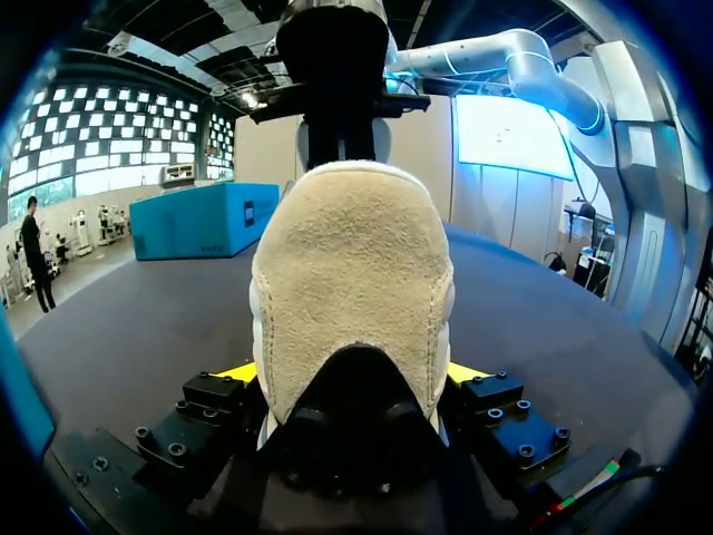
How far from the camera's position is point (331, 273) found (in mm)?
71

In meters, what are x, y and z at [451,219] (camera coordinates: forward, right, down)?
(2.116, 0.946, -0.526)

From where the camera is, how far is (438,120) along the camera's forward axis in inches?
70.40

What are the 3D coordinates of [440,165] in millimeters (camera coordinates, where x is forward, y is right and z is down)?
(1952, 811, -1012)

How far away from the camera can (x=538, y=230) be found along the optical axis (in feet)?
6.627

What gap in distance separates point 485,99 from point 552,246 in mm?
1737

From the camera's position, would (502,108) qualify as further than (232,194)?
Yes

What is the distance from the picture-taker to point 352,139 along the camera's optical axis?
0.151 metres

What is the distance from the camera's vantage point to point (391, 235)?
71 millimetres

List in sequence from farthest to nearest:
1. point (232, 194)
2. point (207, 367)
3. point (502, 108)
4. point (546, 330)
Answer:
1. point (502, 108)
2. point (232, 194)
3. point (546, 330)
4. point (207, 367)

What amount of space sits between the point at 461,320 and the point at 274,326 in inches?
7.62

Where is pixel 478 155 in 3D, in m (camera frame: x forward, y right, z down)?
(1.609, 1.046, -0.991)

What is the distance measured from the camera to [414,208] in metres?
0.072

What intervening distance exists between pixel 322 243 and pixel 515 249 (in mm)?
2756

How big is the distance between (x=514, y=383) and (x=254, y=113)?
229 mm

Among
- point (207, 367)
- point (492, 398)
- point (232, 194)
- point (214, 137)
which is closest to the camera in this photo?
point (492, 398)

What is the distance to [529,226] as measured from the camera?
2036mm

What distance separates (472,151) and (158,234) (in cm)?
212.7

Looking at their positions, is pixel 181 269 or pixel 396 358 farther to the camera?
pixel 181 269

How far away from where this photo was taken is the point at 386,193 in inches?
2.74

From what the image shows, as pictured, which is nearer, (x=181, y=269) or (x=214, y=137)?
(x=181, y=269)

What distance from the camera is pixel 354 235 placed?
2.76 inches

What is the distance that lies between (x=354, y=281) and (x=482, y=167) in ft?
8.044
